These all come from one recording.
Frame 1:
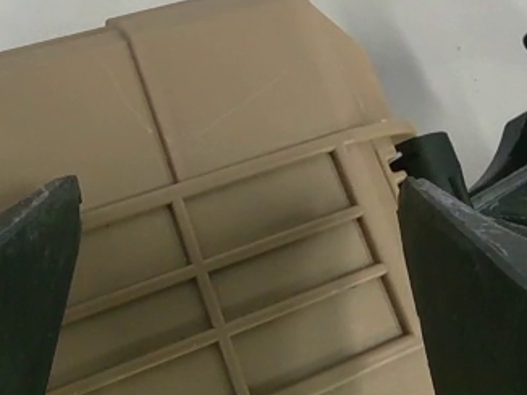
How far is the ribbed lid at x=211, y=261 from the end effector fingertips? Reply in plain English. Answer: Distance from the fingertips to the ribbed lid at x=211, y=261: 0.02 metres.
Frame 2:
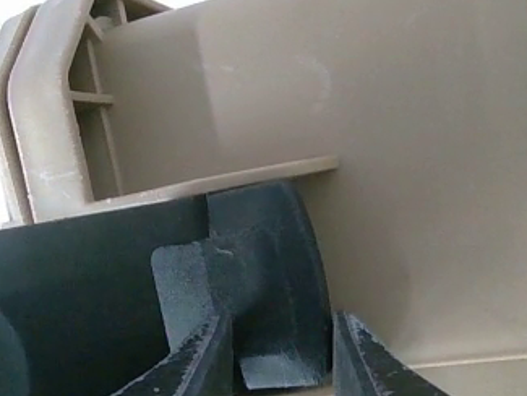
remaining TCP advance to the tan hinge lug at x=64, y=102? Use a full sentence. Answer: Along the tool axis, the tan hinge lug at x=64, y=102 sits beyond the tool tip by 0.05 metres.
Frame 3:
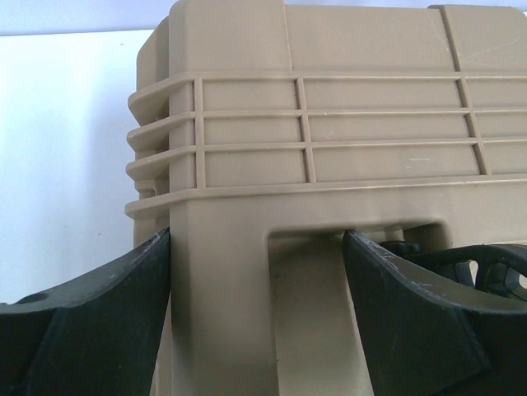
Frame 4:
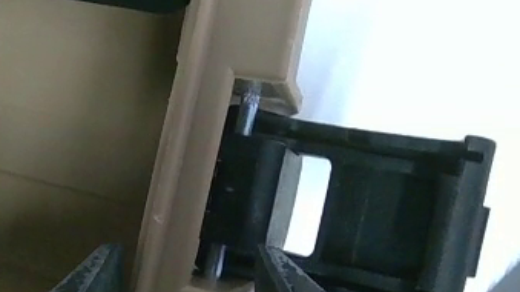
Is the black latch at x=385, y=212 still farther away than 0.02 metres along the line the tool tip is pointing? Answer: No.
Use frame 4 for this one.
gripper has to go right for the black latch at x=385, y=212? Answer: Yes.
